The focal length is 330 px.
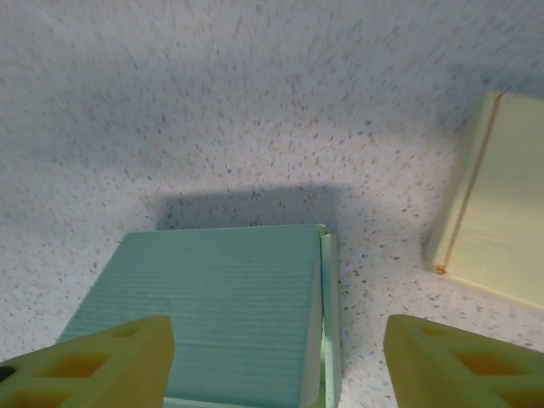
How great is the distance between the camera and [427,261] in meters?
0.189

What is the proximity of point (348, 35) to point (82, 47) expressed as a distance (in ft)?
0.839

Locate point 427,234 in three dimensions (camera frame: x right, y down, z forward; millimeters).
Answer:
(101, 18, 217)

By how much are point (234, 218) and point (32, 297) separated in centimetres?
21.5

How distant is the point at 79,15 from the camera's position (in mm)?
327

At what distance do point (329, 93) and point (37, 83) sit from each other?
29.7 cm

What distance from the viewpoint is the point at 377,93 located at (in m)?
0.235

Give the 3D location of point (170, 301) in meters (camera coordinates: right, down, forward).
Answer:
(-0.057, 0.052, 0.183)

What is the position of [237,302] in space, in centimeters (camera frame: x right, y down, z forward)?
(-1.8, 4.9, 17.2)

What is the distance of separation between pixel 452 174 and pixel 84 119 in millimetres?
315

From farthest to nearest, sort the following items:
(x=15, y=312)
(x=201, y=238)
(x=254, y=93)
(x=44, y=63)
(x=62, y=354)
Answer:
(x=44, y=63) > (x=15, y=312) > (x=254, y=93) > (x=201, y=238) > (x=62, y=354)

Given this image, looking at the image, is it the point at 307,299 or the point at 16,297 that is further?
the point at 16,297

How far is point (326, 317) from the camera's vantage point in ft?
0.646

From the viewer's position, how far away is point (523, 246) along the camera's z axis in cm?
16.5

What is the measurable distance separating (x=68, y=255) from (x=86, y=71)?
175 millimetres

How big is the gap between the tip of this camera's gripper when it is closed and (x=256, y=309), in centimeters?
7.6

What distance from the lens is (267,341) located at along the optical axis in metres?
0.152

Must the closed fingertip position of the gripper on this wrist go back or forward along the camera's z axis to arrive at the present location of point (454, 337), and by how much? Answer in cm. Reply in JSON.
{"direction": "back", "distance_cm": 1.9}

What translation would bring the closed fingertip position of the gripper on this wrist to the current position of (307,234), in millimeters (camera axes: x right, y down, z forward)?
(19, -19, 103)

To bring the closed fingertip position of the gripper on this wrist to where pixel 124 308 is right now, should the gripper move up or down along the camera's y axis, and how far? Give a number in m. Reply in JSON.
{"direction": "down", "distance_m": 0.023}

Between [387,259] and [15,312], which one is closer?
[387,259]

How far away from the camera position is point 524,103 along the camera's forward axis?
17.1 cm

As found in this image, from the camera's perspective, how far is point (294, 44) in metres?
0.258

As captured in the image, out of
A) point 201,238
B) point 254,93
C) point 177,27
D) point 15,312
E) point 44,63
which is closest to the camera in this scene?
point 201,238

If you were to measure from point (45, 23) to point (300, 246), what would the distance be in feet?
1.184

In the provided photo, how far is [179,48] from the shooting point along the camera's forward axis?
0.946 feet

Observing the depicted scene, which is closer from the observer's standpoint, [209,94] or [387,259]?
[387,259]
